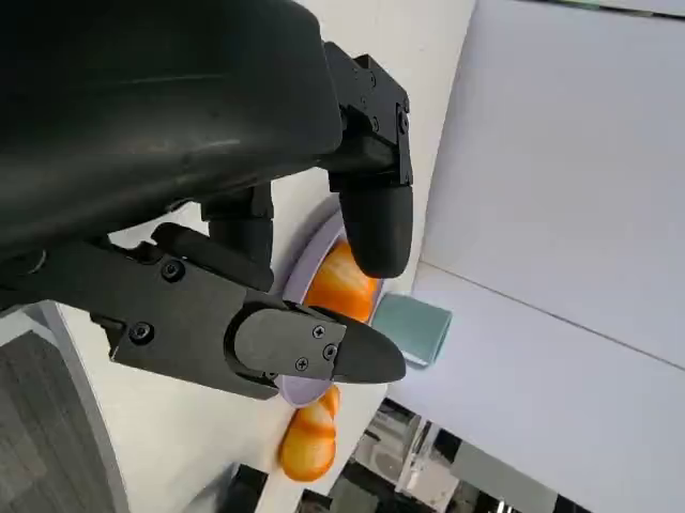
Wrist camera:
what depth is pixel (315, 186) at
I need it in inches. The camera is 12.6 in from pixel (315, 186).
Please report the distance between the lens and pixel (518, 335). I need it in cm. 67.1 cm.
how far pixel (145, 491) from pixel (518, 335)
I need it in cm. Best guess: 57.5 cm.
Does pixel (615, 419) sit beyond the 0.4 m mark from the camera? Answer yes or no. yes
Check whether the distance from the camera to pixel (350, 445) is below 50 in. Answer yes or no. yes
